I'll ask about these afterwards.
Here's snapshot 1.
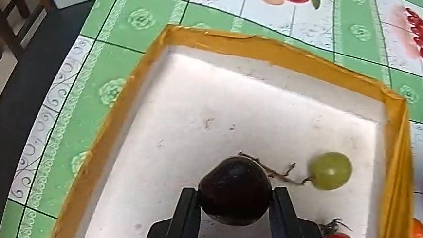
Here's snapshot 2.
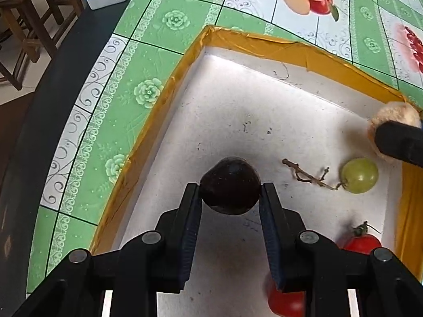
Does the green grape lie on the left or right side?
Right.

